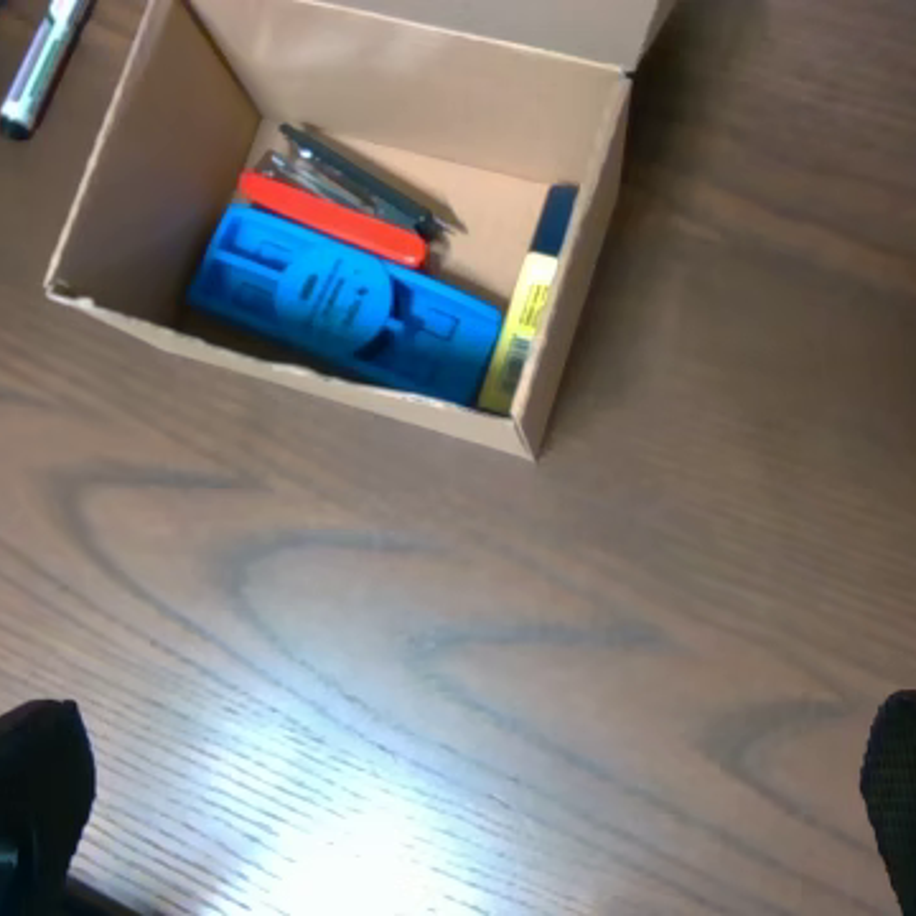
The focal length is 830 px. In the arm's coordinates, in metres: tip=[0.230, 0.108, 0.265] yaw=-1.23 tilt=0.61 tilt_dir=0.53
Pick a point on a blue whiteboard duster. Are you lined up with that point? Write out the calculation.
Blue whiteboard duster: pixel (291, 283)
Where the gripper would land if it went straight down: (552, 640)
Error right in the picture ~ -0.116 m
Error up in the picture ~ 0.158 m
Picture right, in the arm's axes = (cos(yaw), sin(yaw)) = (cos(-1.23), sin(-1.23)) = (0.334, -0.942)
Picture up, in the arm's axes = (-sin(yaw), cos(yaw)) = (0.942, 0.334)
Move = error right * picture right + error up * picture up = -0.116 * (0.334, -0.942) + 0.158 * (0.942, 0.334) = (0.110, 0.162) m
New position = tip + move = (0.230, 0.108) + (0.110, 0.162) = (0.340, 0.270) m
Distance to move = sqrt(0.110**2 + 0.162**2) = 0.196 m
Lined up (within 0.02 m)? 0.196 >= 0.02, so no
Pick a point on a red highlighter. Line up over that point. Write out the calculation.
Red highlighter: pixel (319, 215)
Where the gripper would land if it went straight down: (552, 640)
Error right in the picture ~ -0.106 m
Error up in the picture ~ 0.192 m
Picture right, in the arm's axes = (cos(yaw), sin(yaw)) = (cos(-1.23), sin(-1.23)) = (0.334, -0.942)
Picture up, in the arm's axes = (-sin(yaw), cos(yaw)) = (0.942, 0.334)
Move = error right * picture right + error up * picture up = -0.106 * (0.334, -0.942) + 0.192 * (0.942, 0.334) = (0.145, 0.164) m
New position = tip + move = (0.230, 0.108) + (0.145, 0.164) = (0.375, 0.272) m
Distance to move = sqrt(0.145**2 + 0.164**2) = 0.219 m
Lined up before the move (within 0.02 m)? 0.219 >= 0.02, so no
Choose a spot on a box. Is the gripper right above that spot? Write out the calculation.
Box: pixel (466, 90)
Where the gripper would land if it went straight down: (552, 640)
Error right in the picture ~ -0.031 m
Error up in the picture ~ 0.223 m
Picture right, in the arm's axes = (cos(yaw), sin(yaw)) = (cos(-1.23), sin(-1.23)) = (0.334, -0.942)
Picture up, in the arm's axes = (-sin(yaw), cos(yaw)) = (0.942, 0.334)
Move = error right * picture right + error up * picture up = -0.031 * (0.334, -0.942) + 0.223 * (0.942, 0.334) = (0.200, 0.104) m
New position = tip + move = (0.230, 0.108) + (0.200, 0.104) = (0.430, 0.212) m
Distance to move = sqrt(0.200**2 + 0.104**2) = 0.225 m
Lined up (within 0.02 m)? 0.225 >= 0.02, so no
